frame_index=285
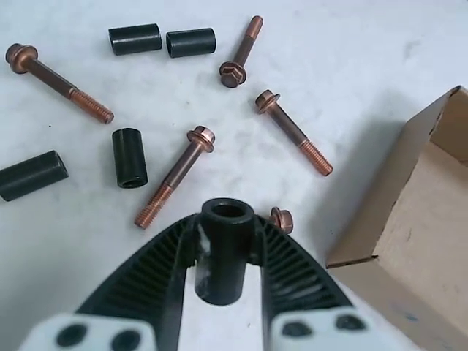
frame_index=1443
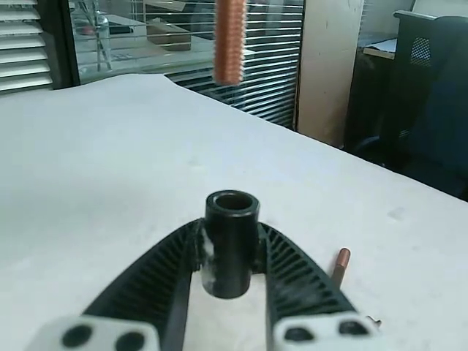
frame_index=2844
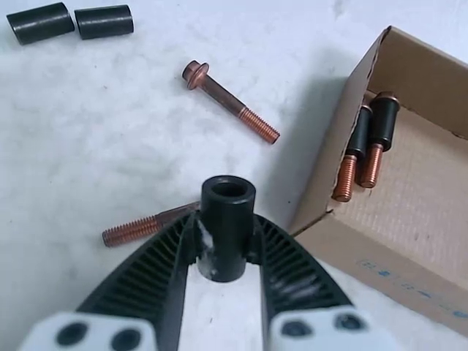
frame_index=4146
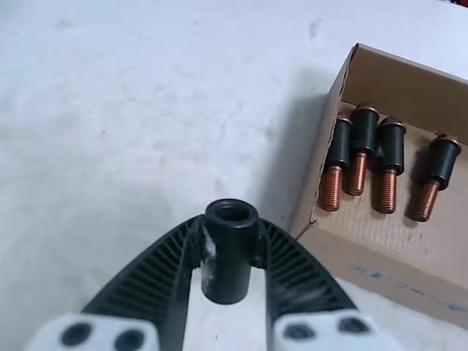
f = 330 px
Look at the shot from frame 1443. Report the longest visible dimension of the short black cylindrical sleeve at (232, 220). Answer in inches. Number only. 1.7
